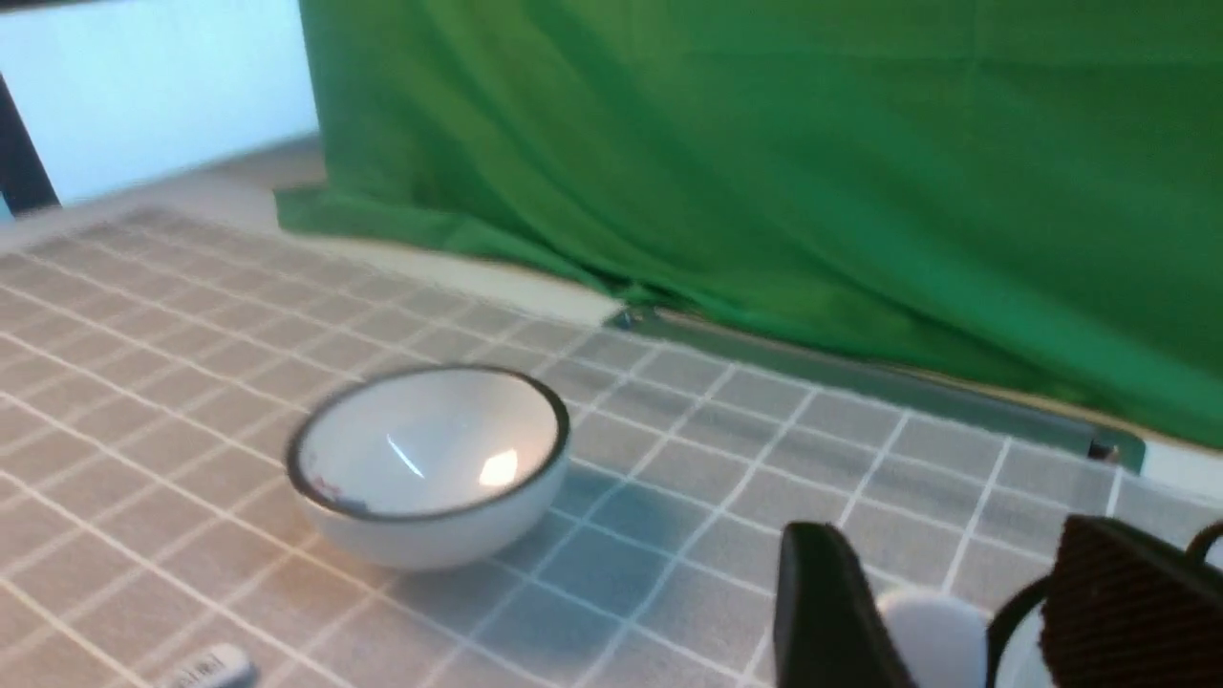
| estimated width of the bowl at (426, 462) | 10 centimetres. |
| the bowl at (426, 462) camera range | 38 centimetres. |
